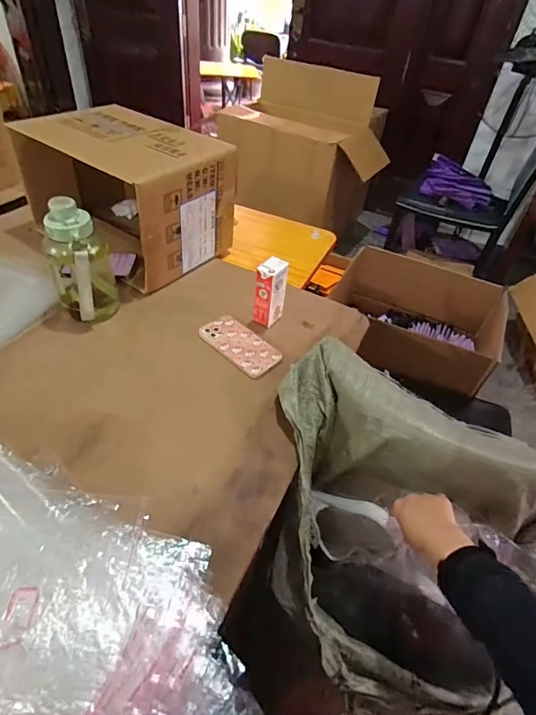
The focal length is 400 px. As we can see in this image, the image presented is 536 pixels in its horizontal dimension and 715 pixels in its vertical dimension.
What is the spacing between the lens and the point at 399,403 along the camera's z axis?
0.60 meters

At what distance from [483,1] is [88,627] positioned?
2.45 metres

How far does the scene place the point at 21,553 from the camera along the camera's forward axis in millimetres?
427

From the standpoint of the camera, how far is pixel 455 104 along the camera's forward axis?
1.96 m

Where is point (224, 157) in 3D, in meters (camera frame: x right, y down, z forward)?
(-0.088, -0.404, 0.812)

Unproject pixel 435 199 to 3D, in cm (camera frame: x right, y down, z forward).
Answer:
(74.7, -70.4, 178.7)

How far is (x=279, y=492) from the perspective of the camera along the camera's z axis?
577 millimetres

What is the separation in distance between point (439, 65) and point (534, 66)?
0.51m

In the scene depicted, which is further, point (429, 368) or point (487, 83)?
point (487, 83)

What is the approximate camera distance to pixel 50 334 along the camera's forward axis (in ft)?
2.44

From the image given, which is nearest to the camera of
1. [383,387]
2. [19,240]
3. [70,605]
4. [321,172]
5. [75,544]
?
[70,605]

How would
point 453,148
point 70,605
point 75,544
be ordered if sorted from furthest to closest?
point 453,148, point 75,544, point 70,605

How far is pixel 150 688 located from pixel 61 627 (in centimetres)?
10.2

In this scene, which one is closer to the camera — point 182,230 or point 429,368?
point 182,230

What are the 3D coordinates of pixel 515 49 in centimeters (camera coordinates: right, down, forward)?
(103.7, -129.1, 168.1)

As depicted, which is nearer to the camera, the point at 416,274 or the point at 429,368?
the point at 429,368

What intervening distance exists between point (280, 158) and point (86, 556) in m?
1.71

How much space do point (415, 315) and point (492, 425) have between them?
45.7 centimetres

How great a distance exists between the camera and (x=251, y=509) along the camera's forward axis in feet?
1.81

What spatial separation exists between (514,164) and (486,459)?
1.94 m

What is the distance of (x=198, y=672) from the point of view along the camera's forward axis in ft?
1.36

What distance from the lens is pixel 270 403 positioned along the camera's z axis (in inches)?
26.60

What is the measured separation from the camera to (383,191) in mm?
2390
